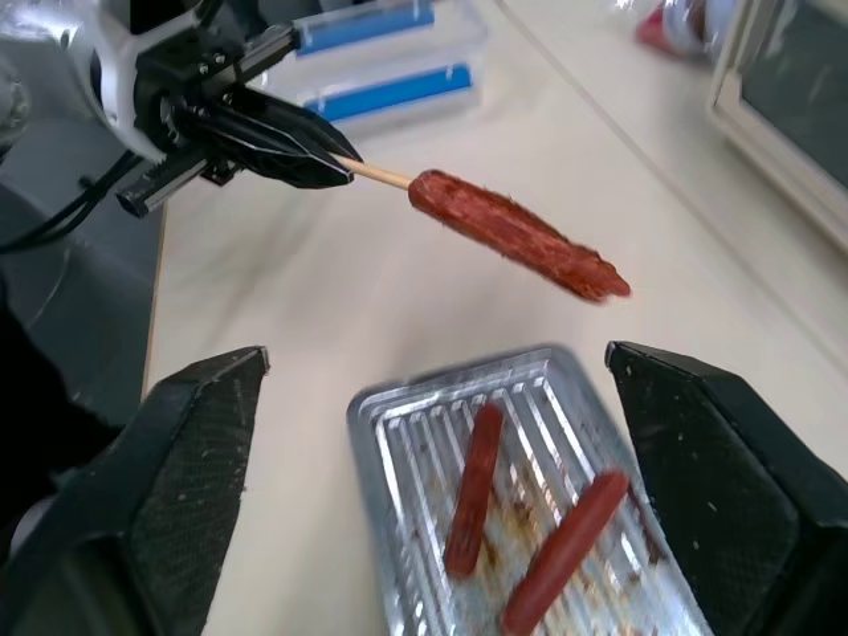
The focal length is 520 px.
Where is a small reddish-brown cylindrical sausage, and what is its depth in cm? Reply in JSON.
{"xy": [563, 550], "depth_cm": 24.3}
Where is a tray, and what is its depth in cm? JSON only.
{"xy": [411, 427], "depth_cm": 29.3}
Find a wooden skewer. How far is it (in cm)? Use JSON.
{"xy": [354, 166], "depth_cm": 20.7}
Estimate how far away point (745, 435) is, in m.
0.064
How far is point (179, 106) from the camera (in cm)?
21.8
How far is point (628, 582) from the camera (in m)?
0.242
